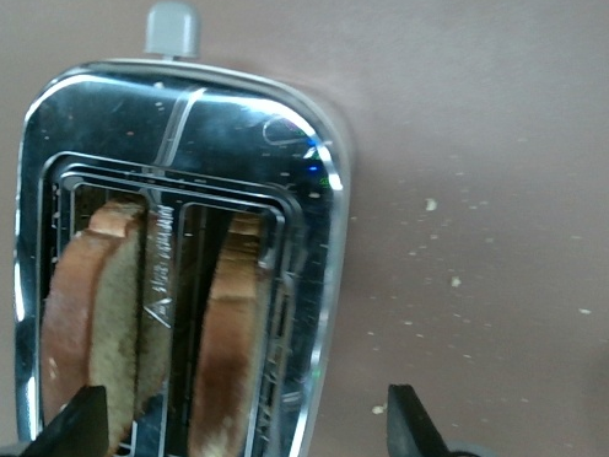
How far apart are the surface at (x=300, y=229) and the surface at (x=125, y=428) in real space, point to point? Around 12 cm.
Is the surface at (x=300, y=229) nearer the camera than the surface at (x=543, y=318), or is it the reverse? The surface at (x=300, y=229).
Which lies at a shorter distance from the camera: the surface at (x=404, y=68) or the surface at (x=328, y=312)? The surface at (x=328, y=312).
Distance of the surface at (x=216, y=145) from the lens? Around 19 cm.
